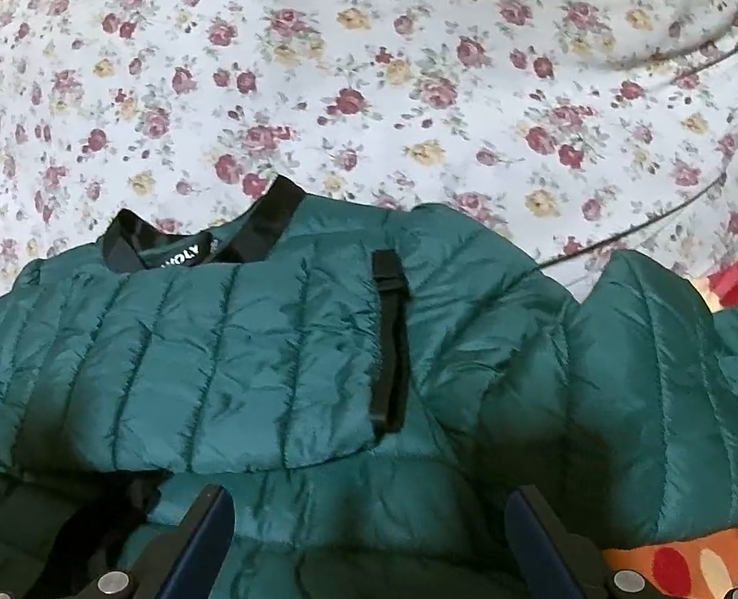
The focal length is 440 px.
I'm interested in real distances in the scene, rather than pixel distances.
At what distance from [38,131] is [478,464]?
552mm

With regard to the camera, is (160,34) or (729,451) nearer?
(729,451)

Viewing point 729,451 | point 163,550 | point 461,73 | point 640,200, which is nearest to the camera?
point 163,550

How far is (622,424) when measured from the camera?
15.2 cm

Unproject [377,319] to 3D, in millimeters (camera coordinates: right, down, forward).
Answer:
(4, 11, 236)

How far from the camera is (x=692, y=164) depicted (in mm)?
295

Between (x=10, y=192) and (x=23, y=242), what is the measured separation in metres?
0.086

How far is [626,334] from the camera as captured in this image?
17.9 centimetres

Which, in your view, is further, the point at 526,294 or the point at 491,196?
the point at 491,196

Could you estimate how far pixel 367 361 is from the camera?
22.0 cm

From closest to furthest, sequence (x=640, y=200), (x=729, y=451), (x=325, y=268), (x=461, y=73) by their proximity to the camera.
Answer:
(x=729, y=451) → (x=325, y=268) → (x=640, y=200) → (x=461, y=73)

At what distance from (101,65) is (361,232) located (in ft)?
1.137

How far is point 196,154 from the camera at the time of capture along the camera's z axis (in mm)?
357

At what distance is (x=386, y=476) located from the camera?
191 mm

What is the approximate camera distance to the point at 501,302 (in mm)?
249

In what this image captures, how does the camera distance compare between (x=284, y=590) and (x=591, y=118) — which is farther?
(x=591, y=118)

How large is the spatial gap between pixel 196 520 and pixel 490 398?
0.140 meters

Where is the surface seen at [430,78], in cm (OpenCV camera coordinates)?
(5.2, -19.3, 34.2)

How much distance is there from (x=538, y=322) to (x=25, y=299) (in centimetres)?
40.1

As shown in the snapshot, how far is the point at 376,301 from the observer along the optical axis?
0.243 metres

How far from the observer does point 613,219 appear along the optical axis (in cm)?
31.1

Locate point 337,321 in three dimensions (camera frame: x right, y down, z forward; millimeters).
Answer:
(-17, 12, 240)

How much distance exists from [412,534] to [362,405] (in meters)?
0.065
